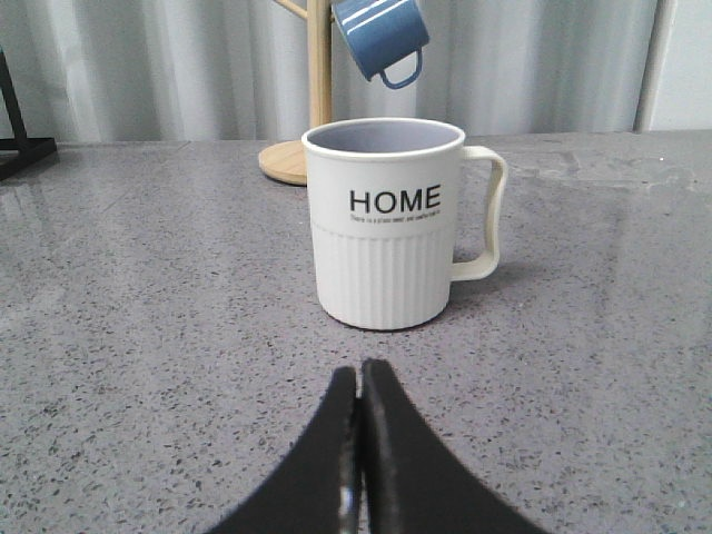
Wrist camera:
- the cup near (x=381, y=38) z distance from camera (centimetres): 45.0
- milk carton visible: False.
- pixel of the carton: Not in the image.
